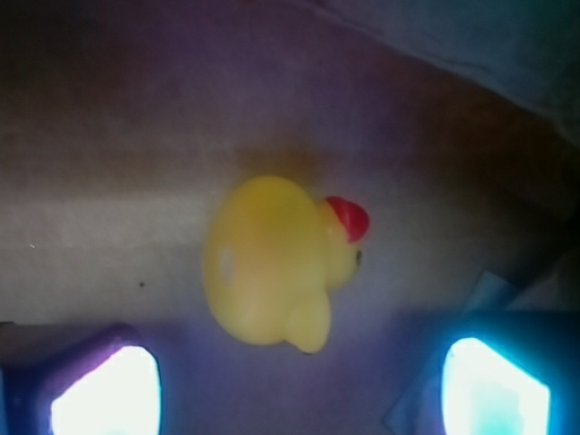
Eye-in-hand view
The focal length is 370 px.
Q1. Say the depth of the surface at (184, 291). Answer in centimetres. Leave out the unit.
A1. 8.4

Q2. What is the direct line distance between the surface at (169, 230) and the surface at (550, 158)? Answer in centimetres. Leave out the unit.
A2. 9.2

Q3. Work out how far the surface at (38, 295) is from the surface at (349, 211). Answer in centimetres. Leave out the unit.
A3. 7.0

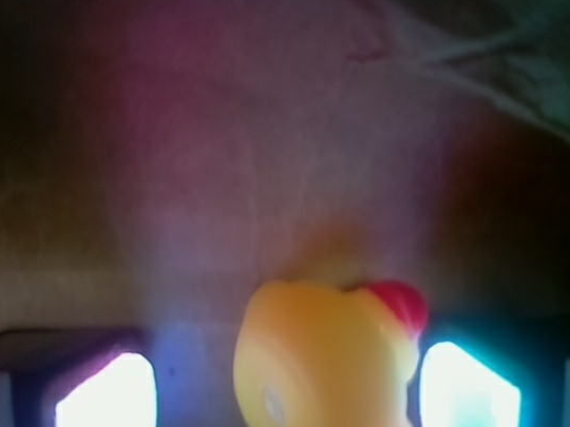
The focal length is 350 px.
Q4. Say the depth of the surface at (472, 171). Answer in centimetres. Leave out the unit.
A4. 7.8

Q5. What is the direct line distance between the surface at (471, 234) and the surface at (490, 263)? Answer in centimetres. Leave out the unit.
A5. 0.8

Q6. Work out how far the surface at (519, 305) is from the surface at (516, 232). Answer in centimetres. Leave out the unit.
A6. 1.7

